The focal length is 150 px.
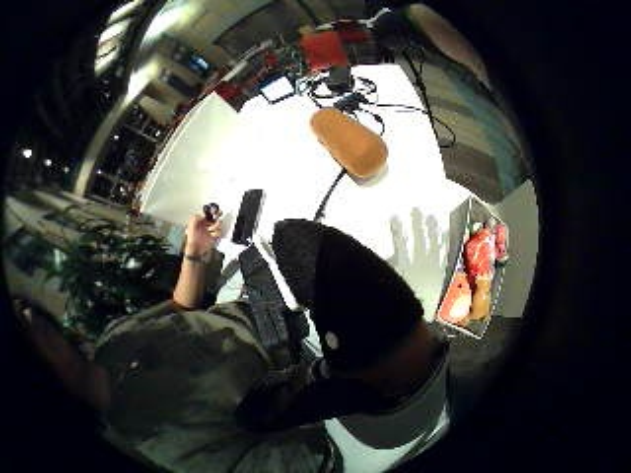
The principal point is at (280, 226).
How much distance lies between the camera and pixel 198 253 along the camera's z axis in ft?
1.260

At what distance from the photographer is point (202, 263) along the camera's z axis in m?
0.396

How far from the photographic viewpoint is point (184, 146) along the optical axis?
0.337 m

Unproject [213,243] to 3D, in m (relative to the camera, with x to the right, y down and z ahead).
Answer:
(-0.187, 0.049, 0.410)

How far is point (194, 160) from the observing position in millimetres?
373

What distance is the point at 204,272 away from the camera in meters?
0.412

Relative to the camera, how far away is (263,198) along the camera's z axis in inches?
14.76

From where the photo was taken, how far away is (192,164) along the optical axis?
0.373m

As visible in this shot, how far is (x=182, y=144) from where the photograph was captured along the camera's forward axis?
0.331 m

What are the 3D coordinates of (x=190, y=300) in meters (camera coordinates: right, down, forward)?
(-0.279, 0.232, 0.402)

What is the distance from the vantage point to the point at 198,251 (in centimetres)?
38.3

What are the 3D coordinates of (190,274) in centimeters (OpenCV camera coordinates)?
(-25.7, 14.0, 38.7)
